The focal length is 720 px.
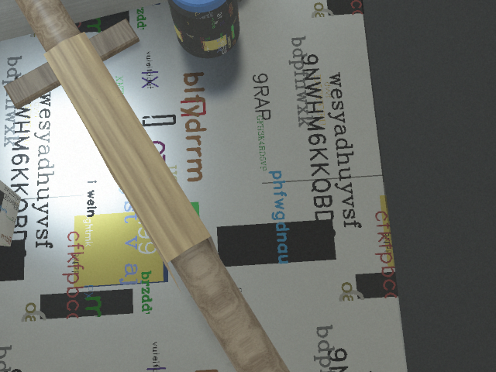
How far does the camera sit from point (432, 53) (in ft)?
5.21

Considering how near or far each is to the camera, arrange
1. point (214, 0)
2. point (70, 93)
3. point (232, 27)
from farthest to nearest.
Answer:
point (232, 27), point (214, 0), point (70, 93)

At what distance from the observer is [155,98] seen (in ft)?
2.68

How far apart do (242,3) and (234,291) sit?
0.49 m

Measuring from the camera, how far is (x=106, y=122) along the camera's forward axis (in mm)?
475

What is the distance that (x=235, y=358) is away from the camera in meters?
0.43

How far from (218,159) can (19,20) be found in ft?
0.91

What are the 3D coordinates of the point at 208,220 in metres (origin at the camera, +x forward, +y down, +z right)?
(0.775, 0.037, -0.043)

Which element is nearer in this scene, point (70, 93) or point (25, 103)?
point (70, 93)

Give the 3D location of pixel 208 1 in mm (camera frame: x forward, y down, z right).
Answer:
(722, -185, -40)

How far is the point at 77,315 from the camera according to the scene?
75.0cm

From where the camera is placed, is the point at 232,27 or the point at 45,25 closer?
the point at 45,25

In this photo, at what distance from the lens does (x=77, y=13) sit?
0.83 meters

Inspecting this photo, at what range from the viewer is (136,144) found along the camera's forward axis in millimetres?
470

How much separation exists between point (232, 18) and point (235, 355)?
0.44 m

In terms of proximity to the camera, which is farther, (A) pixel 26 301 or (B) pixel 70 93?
(A) pixel 26 301

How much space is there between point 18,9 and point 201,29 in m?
0.21

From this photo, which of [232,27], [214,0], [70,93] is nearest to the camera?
[70,93]

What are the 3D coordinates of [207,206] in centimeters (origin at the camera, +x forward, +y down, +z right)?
(77.9, 2.2, -4.4)

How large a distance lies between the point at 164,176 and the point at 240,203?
319 mm

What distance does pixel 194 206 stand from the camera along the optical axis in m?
0.78

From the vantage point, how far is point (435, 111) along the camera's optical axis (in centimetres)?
154.7

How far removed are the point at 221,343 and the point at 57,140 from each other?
0.44m
